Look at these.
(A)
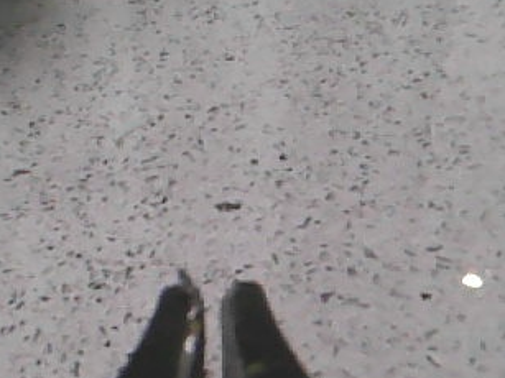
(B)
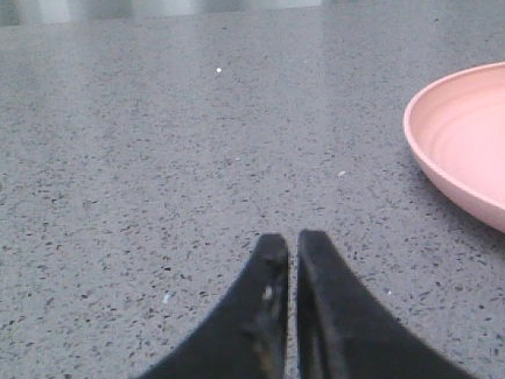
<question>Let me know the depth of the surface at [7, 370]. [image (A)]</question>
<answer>About 15.9cm from the camera.</answer>
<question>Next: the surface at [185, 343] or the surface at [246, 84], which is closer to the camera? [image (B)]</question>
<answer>Going with the surface at [185, 343].</answer>
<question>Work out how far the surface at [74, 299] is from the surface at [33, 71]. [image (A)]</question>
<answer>Around 9.2cm, point to point.</answer>
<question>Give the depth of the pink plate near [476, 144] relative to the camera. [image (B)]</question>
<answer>Approximately 31.5cm.</answer>
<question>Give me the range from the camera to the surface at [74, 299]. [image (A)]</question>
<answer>It's roughly 17.2cm from the lens.</answer>
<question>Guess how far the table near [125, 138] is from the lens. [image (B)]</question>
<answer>About 36.9cm.</answer>
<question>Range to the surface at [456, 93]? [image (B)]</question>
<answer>Roughly 34.0cm.</answer>
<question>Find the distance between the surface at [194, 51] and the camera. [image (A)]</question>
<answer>Somewhere near 24.5cm.</answer>
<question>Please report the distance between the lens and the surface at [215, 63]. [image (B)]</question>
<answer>It's 48.8cm away.</answer>
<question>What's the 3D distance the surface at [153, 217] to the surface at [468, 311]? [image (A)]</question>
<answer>I'd say 7.2cm.</answer>
